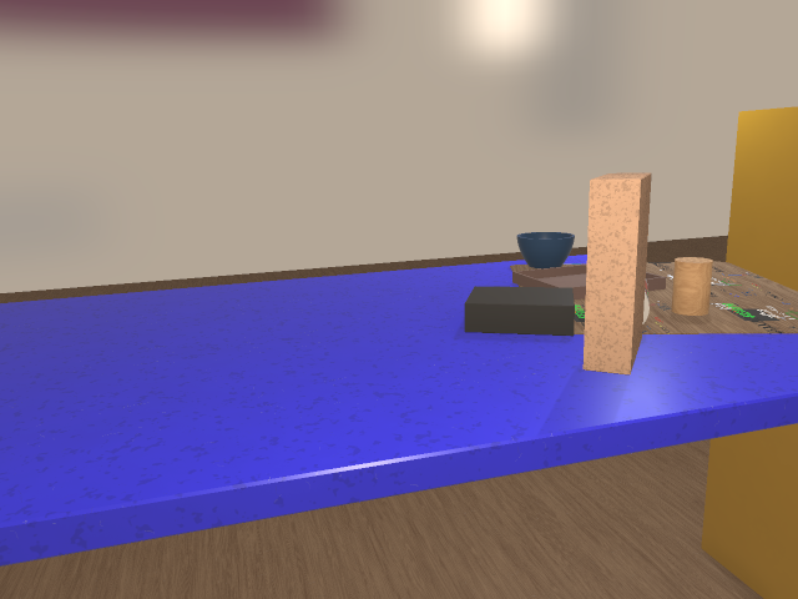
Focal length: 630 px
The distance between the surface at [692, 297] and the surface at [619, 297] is 25.4cm.
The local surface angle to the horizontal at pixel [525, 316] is 90 degrees.
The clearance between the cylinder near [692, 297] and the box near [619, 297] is 12.2cm.
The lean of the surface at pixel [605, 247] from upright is 0 degrees.
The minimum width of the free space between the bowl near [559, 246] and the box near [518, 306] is 29.8cm.
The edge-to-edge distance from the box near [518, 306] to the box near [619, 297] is 2.8cm.
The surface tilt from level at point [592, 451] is 90 degrees.
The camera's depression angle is 13 degrees.
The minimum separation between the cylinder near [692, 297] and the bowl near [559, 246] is 29.2cm.
